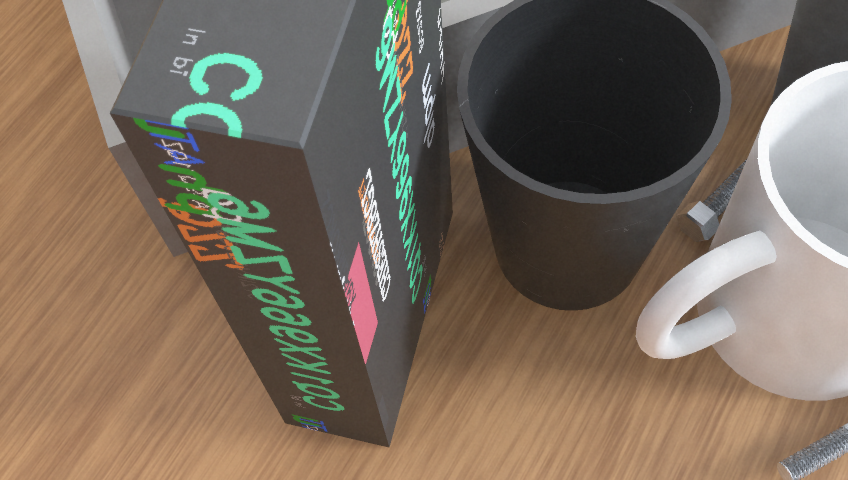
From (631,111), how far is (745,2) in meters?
0.086

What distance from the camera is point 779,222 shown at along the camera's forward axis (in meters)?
0.274

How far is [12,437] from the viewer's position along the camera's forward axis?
35.3 cm

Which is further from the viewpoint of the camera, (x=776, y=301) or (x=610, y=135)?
(x=610, y=135)

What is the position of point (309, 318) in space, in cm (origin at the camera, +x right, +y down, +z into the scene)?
(-2.8, 1.9, 25.3)

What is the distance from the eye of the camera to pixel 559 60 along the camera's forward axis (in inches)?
13.02

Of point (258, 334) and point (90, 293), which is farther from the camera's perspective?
point (90, 293)

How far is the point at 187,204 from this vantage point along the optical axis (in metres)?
0.212

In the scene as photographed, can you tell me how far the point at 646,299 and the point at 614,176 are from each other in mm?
46

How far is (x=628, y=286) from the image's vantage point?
0.367 m

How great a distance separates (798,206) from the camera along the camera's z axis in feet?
1.195

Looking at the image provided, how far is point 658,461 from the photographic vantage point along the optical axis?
0.337m

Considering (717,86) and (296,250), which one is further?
(717,86)

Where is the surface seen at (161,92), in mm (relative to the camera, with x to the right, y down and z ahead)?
(-48, -27, 186)

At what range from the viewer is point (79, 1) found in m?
0.344

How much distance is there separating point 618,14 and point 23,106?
24.7cm

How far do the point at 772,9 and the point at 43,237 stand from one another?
0.969ft
